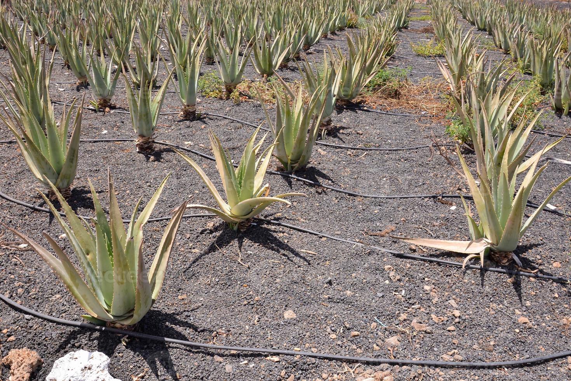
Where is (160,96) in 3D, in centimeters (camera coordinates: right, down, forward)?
(-89, -67, 300)

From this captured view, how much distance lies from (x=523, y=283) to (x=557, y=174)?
4.74ft

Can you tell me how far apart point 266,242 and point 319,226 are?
0.34 meters

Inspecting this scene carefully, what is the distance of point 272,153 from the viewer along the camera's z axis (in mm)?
2908

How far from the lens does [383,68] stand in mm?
4902

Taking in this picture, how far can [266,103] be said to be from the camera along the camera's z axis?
4207 mm

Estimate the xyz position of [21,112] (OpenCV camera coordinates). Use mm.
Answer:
(-1393, -414, 2246)

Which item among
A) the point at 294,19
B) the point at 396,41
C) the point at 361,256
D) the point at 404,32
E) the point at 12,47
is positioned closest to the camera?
the point at 361,256

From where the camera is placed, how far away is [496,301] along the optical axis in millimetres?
1886

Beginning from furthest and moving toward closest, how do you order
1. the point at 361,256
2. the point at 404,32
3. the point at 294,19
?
the point at 404,32
the point at 294,19
the point at 361,256

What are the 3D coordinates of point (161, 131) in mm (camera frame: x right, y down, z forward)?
(-1006, -474, 3443)

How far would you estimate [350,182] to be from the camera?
2857 millimetres

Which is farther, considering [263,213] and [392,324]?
[263,213]

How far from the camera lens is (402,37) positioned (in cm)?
896

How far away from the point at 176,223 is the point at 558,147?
330 cm

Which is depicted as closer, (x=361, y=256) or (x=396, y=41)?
(x=361, y=256)

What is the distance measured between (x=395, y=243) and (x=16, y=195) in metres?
2.18

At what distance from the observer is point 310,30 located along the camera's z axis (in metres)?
6.39

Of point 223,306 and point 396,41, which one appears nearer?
point 223,306

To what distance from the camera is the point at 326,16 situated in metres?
6.63

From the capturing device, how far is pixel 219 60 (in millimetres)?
4344

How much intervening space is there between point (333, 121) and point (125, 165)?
6.18 feet

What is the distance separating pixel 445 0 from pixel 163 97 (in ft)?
52.0
